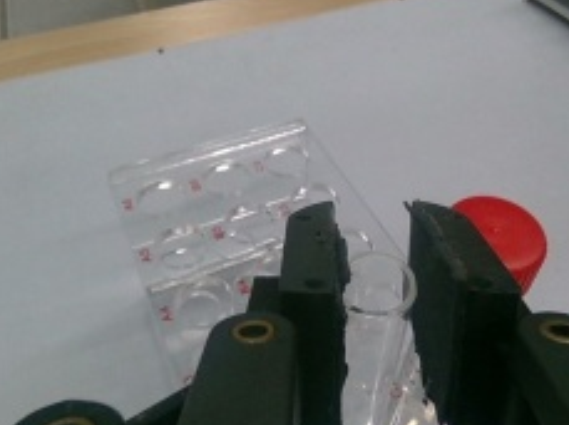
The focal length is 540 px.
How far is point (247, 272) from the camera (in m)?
0.170
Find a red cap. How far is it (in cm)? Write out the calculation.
Pixel: (505, 234)
Edge pixels: (480, 195), (540, 268)
Span in pixels = √((540 − 480)² + (268 − 195)²) = 94 px
True span ≈ 1.6 cm
Depth = focal length × true span / span in pixels = 540 × 1.6 / 94 = 9.2 cm
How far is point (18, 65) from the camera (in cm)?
40.6
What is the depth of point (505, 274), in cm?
8.1
